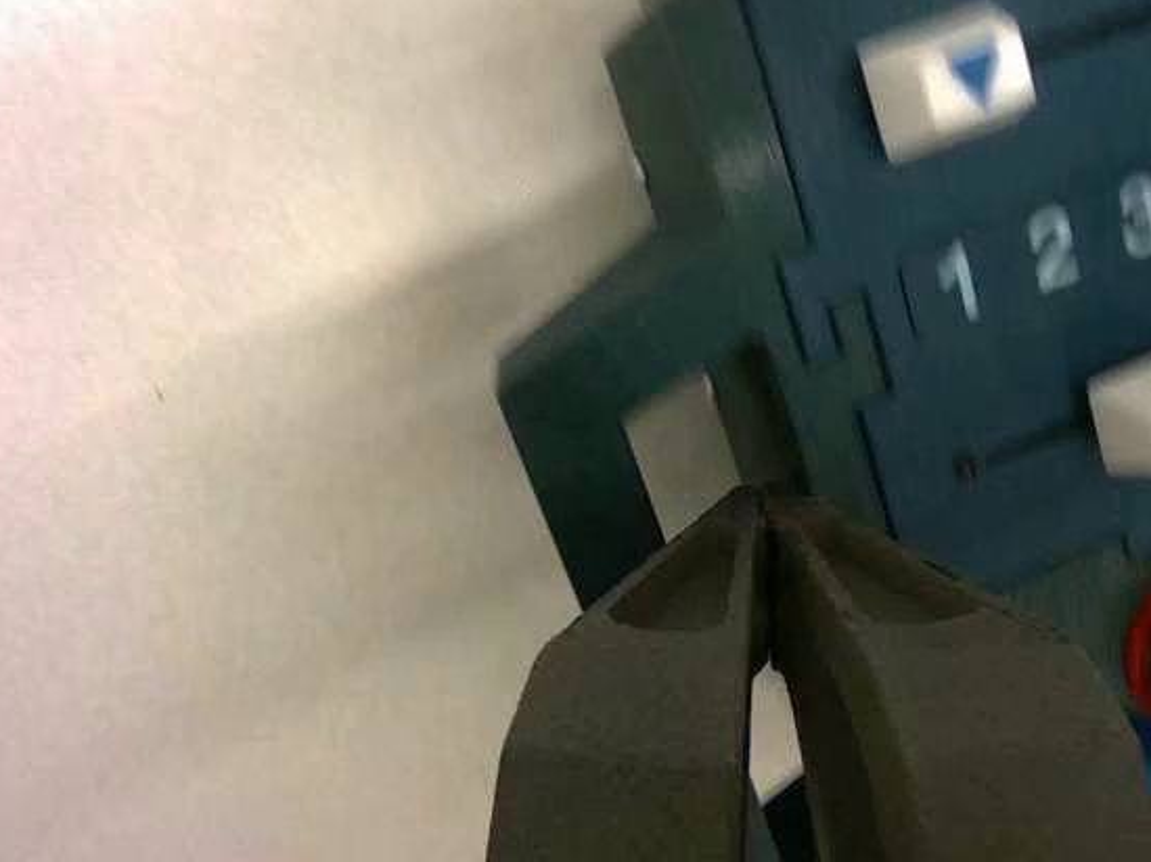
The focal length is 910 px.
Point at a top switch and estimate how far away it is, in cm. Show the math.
Location: (944, 67)
Edges: (874, 105), (1027, 54)
Span in the image = √((1027 − 874)² + (105 − 54)²) = 161 px
True span ≈ 1.9 cm
Depth = focal length × true span ÷ span in the image = 910 × 1.9 ÷ 161 = 10.7 cm
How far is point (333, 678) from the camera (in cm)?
21.8
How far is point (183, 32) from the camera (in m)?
0.18
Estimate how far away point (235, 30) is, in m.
0.18
